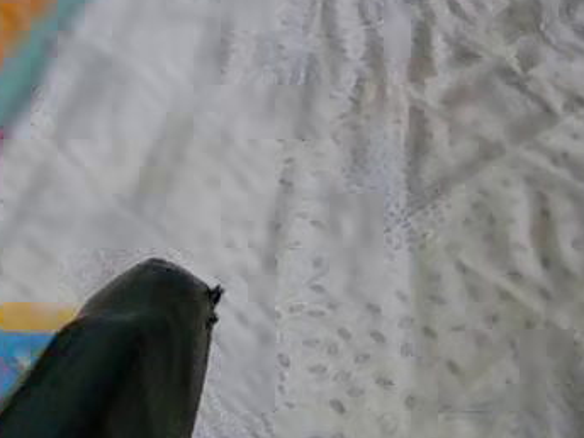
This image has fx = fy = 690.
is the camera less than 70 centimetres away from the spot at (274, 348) Yes
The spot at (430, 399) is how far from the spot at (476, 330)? 4.5 centimetres
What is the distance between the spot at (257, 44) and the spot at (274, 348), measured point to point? 28.0 centimetres
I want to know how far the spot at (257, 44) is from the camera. 52.5 centimetres
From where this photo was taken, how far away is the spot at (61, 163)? 42.9 centimetres
